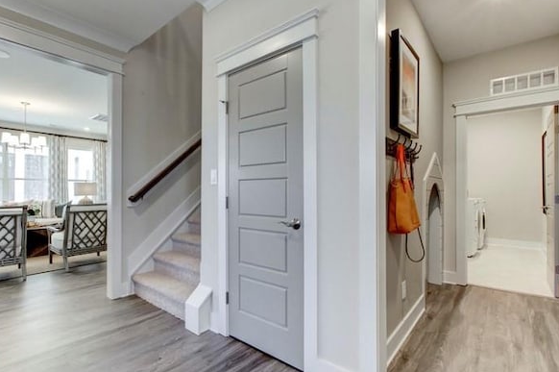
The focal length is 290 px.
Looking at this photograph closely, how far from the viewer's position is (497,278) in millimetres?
3808

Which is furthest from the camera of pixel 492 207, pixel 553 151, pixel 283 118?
pixel 492 207

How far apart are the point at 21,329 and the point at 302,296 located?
2.28m

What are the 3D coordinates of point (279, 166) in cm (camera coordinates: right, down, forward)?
(-1, -13, 191)

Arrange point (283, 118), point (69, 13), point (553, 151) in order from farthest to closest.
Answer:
point (553, 151) > point (69, 13) > point (283, 118)

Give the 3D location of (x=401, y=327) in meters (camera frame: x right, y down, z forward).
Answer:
(0.91, 1.06, 2.19)

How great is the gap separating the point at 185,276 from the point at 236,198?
1221 mm

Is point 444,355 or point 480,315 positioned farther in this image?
point 480,315

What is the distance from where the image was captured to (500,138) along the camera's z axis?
6.00 m

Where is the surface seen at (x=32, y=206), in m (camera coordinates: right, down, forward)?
(-5.37, 0.44, 6.14)

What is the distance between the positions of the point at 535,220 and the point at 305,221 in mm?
6194

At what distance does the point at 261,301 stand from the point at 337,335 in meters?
0.58

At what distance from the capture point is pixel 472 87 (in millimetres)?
3550

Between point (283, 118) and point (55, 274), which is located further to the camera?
point (55, 274)

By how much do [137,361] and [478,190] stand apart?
685 centimetres

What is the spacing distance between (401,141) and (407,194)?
21.2 inches

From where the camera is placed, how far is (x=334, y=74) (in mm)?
1641

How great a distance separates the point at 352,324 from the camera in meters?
1.56

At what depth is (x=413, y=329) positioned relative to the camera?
2394 mm

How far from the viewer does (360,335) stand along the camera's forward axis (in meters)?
1.50

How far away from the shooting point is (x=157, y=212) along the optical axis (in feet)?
10.9

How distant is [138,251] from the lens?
3.12m
